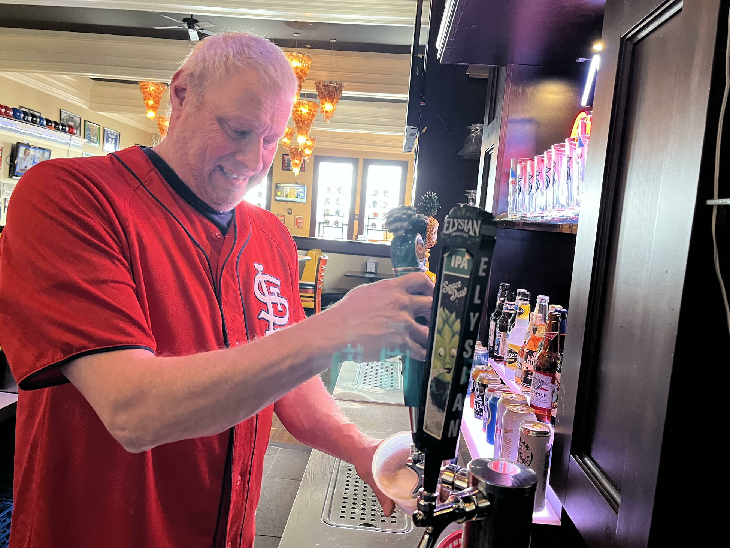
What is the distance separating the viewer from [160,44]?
7123 millimetres

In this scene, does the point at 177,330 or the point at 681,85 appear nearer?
the point at 681,85

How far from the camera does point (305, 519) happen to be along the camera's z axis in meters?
1.36

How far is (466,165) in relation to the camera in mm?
3229

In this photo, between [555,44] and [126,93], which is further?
[126,93]

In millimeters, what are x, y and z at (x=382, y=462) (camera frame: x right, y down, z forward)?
(24, 260, 724)

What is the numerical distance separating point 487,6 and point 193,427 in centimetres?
127

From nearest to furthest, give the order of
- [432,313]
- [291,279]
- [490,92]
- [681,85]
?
[432,313] < [681,85] < [291,279] < [490,92]

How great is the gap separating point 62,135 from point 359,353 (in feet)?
31.1

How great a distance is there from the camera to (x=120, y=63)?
7204 mm

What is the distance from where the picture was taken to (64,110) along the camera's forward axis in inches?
347

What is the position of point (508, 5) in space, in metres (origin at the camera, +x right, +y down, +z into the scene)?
(0.37, -0.70, 1.37)

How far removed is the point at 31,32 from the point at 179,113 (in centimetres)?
777

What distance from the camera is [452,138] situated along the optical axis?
3180 mm

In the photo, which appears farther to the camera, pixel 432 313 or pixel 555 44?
pixel 555 44

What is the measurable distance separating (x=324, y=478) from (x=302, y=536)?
0.34 metres

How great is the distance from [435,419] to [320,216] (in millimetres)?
12197

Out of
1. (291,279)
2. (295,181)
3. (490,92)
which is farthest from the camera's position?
(295,181)

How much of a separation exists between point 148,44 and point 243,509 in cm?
753

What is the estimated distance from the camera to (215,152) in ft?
3.64

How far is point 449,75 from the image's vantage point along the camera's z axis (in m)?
3.03

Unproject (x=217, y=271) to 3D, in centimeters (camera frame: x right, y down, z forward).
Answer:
(-32, -1, 114)

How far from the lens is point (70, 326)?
0.79m
